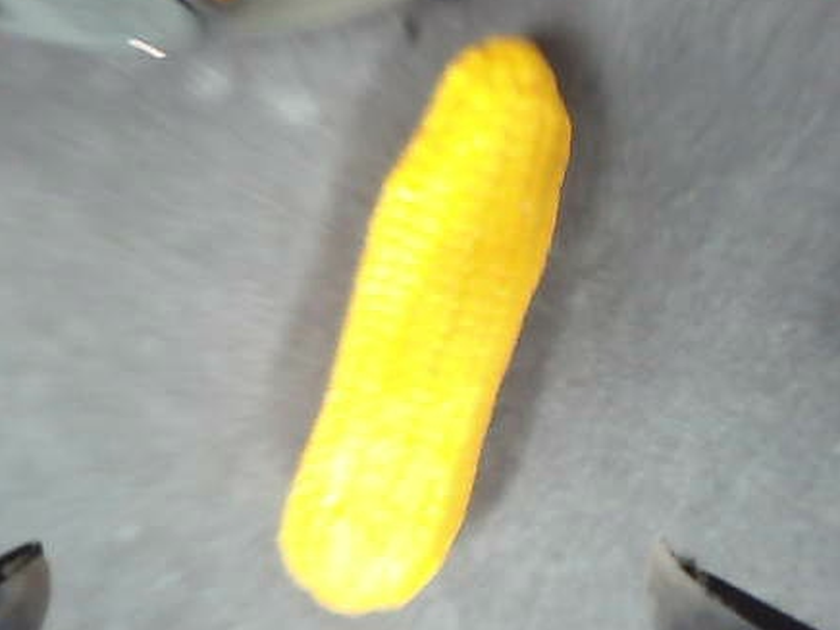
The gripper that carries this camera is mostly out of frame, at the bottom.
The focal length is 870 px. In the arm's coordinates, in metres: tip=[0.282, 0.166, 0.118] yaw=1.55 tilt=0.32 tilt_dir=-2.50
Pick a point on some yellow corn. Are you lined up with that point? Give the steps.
Yellow corn: at (463, 218)
Spot straight below the gripper: (435, 492)
Offset right in the picture ≈ 0.005 m
Offset up in the picture ≈ 0.060 m
Picture right, in the arm's axes = (cos(yaw), sin(yaw)) = (cos(1.55), sin(1.55)) = (0.021, 1.000)
Picture up, in the arm's axes = (-sin(yaw), cos(yaw)) = (-1.000, 0.021)
Move = offset right × picture right + offset up × picture up = 0.005 × (0.021, 1.000) + 0.060 × (-1.000, 0.021) = (-0.060, 0.006) m
New position = tip + move = (0.282, 0.166) + (-0.060, 0.006) = (0.222, 0.172) m
Distance to move = √((-0.060)² + 0.006²) = 0.060 m
Lined up (within 0.02 m)? 0.060 ≥ 0.02, so no
